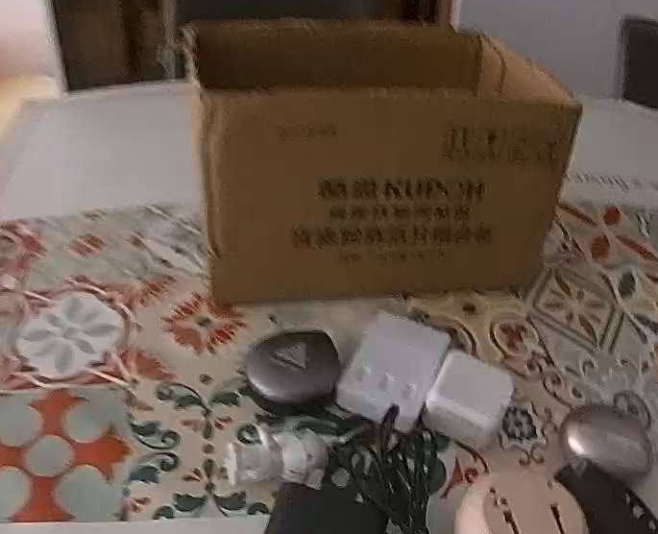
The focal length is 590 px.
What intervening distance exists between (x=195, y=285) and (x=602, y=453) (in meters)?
0.29

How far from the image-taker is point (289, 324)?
0.38 m

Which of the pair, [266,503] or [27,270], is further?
[27,270]

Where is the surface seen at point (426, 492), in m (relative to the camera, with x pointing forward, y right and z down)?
(0.293, 0.054, 0.116)

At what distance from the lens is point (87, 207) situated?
18.91 inches

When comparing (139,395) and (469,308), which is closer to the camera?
(139,395)

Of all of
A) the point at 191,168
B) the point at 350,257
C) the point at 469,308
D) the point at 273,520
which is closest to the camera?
the point at 273,520

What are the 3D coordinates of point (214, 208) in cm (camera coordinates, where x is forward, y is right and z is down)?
(33.5, -6.5, -3.4)

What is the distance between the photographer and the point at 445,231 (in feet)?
1.24

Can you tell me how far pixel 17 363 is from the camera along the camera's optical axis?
1.110ft

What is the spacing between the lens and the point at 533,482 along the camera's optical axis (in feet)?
0.88

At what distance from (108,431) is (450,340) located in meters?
0.22

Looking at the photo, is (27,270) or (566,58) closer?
(27,270)

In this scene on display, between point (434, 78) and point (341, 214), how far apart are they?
0.609ft

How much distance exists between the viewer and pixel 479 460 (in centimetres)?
31.2

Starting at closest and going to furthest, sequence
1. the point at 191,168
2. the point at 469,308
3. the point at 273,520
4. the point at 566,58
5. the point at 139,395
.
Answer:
the point at 273,520 < the point at 139,395 < the point at 469,308 < the point at 191,168 < the point at 566,58

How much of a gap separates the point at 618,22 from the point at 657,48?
43.9 centimetres

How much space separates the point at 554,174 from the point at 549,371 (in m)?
0.13

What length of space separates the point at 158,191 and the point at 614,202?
1.472 feet

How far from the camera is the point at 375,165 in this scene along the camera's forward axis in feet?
1.11

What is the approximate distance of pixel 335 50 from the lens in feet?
1.42

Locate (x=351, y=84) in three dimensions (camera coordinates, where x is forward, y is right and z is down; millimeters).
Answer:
(454, 21, -145)

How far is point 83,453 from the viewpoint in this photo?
0.29m
